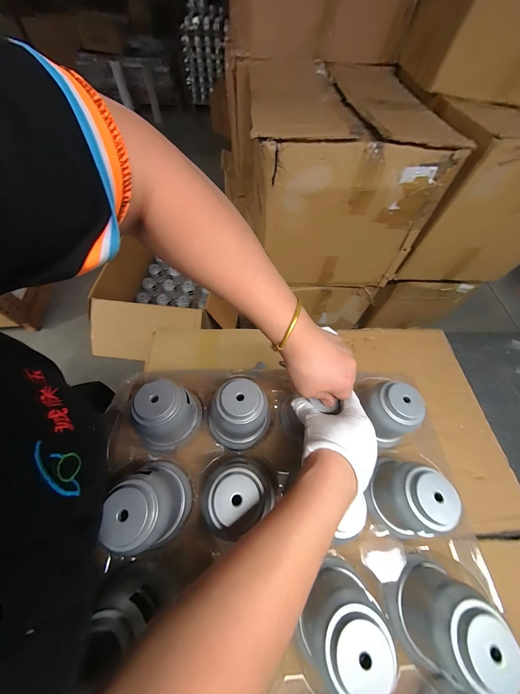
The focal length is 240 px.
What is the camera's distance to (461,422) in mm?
488

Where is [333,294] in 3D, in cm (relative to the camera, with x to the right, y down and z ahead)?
(30.7, -22.0, 100.0)

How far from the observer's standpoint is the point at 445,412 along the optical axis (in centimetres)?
49.9

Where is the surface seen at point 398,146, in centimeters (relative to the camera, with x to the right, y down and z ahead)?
(32.8, -47.3, 56.5)

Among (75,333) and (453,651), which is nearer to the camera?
(453,651)

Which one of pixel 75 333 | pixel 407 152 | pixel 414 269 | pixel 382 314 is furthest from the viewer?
pixel 75 333

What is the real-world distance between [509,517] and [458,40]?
1191mm

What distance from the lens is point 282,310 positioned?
0.767 feet

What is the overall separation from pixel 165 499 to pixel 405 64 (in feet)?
4.586

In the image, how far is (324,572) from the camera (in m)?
0.277

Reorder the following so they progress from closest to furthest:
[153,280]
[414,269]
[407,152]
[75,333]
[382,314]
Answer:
[407,152] < [414,269] < [382,314] < [153,280] < [75,333]

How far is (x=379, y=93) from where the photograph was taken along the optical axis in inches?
30.74

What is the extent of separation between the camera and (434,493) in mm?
259

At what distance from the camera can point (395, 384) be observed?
324mm

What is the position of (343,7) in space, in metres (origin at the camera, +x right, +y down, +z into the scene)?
(0.279, -1.125, 0.793)

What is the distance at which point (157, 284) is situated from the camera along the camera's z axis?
145.5 centimetres

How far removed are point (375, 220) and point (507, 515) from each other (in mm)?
730

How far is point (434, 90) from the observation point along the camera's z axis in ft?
2.502

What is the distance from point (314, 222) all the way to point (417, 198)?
0.279 meters

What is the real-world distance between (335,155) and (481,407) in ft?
2.117

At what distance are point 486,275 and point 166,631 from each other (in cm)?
142.5

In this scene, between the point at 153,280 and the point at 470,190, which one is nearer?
the point at 470,190

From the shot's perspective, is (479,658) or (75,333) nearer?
(479,658)
